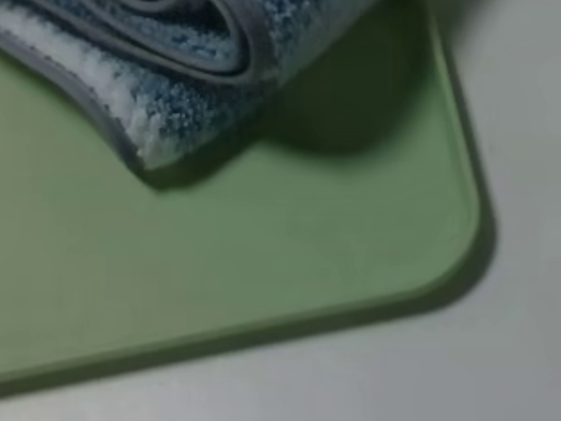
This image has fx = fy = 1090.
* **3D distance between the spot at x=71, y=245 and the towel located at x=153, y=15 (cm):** 9.1
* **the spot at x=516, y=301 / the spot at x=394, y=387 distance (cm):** 5.2
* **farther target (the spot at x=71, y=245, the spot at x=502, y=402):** spot at x=71, y=245
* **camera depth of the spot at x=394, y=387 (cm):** 37.0
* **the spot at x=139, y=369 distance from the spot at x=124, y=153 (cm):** 7.7
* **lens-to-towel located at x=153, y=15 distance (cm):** 39.2
